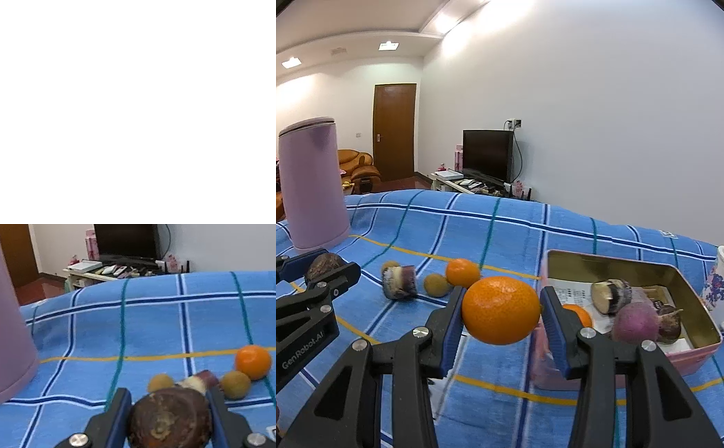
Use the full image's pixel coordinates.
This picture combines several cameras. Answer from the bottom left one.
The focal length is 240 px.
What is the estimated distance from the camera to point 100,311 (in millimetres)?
326

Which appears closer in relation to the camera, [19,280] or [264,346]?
[264,346]

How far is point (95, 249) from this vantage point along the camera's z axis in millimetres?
2297

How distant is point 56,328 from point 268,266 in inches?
50.91

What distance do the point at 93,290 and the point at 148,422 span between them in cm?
28.3

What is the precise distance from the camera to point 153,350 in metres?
0.287

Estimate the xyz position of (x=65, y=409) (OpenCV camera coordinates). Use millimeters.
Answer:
(-72, 71, 219)

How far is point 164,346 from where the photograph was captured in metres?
0.286

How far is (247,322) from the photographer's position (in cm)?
27.8

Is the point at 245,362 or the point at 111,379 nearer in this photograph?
the point at 245,362

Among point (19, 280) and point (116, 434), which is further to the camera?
point (19, 280)

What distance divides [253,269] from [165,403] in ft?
4.736

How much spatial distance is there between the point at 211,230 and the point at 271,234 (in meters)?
0.411

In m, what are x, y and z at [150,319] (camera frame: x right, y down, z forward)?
(0.016, -0.021, 0.306)

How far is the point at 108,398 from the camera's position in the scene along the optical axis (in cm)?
22.6

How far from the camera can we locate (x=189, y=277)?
32.8cm

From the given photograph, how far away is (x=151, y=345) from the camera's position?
0.291 m
